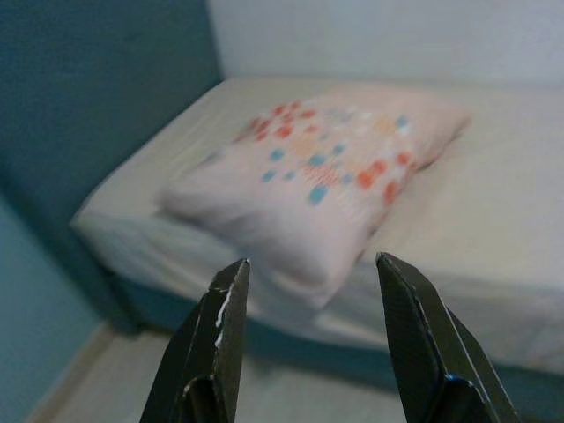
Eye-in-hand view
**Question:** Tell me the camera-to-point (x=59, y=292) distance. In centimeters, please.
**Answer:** ~86.6 centimetres

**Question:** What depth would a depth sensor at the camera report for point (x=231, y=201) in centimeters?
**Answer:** ~60.3 centimetres

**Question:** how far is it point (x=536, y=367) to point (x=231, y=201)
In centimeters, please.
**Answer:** ~57.8 centimetres

